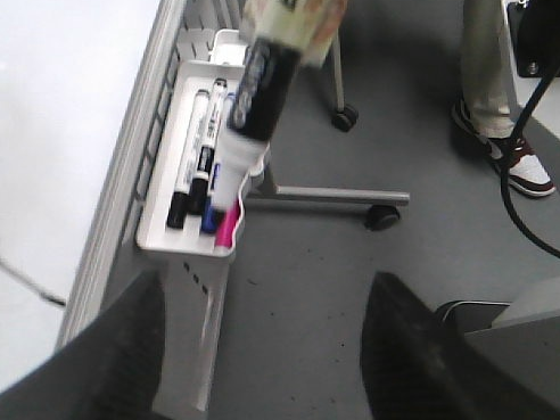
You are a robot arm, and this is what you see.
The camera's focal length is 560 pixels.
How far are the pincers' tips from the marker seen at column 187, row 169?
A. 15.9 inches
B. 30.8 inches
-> A
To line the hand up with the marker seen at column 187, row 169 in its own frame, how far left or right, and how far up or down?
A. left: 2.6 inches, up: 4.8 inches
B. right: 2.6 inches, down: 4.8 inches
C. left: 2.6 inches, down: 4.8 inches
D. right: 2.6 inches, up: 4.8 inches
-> C
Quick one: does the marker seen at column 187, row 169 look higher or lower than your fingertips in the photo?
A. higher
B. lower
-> A
